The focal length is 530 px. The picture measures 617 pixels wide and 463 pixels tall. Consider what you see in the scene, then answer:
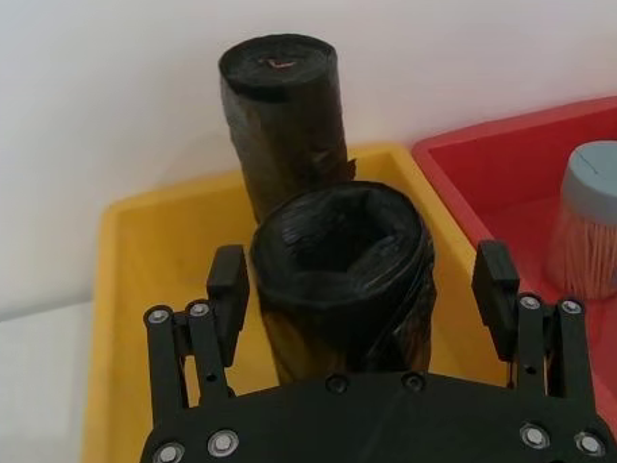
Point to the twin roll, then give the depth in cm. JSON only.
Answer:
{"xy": [280, 105], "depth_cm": 19.4}

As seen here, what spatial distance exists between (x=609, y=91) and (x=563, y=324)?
28.7 cm

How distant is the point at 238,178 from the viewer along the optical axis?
31.4 centimetres

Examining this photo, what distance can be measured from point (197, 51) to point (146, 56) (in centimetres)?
2.4

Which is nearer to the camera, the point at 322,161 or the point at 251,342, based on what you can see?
the point at 322,161

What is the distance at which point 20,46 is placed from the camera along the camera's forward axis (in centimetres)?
24.4

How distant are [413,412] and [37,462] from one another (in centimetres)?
23.1

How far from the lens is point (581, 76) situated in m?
0.342

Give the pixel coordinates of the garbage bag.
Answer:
[343, 243]

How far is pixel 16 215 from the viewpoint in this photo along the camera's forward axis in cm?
30.7

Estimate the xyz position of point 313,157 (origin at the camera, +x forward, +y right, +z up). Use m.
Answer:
(0.209, 0.002, 0.029)

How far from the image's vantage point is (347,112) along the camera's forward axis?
31.6 cm

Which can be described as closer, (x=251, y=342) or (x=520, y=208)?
(x=251, y=342)

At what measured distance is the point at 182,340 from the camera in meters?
0.149

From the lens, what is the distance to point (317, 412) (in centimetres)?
11.4

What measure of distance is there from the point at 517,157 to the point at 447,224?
11.8 centimetres

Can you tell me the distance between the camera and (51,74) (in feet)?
0.842

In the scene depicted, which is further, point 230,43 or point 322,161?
point 230,43

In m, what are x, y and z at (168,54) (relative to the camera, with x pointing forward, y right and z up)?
(0.262, -0.068, 0.087)
